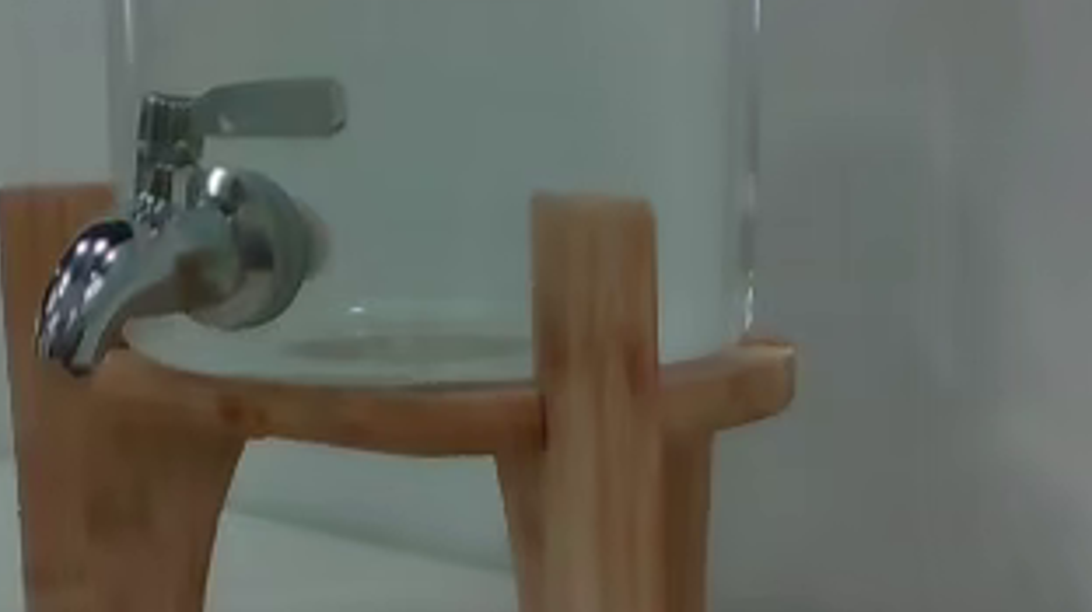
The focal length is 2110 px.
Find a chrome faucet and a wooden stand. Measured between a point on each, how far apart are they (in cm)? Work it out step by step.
Chrome faucet: at (215, 246), depth ~ 44.7 cm
Wooden stand: at (131, 452), depth ~ 53.0 cm
Difference in the image plane ~ 5.1 cm
Depth difference = 53.0 - 44.7 = 8.3 cm
Straight-line distance = sqrt(difference in the image plane**2 + depth difference**2) = sqrt(5.1**2 + 8.3**2) = 9.7 cm
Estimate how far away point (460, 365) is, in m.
0.455
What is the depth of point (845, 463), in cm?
63.4
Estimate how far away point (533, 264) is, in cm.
43.6
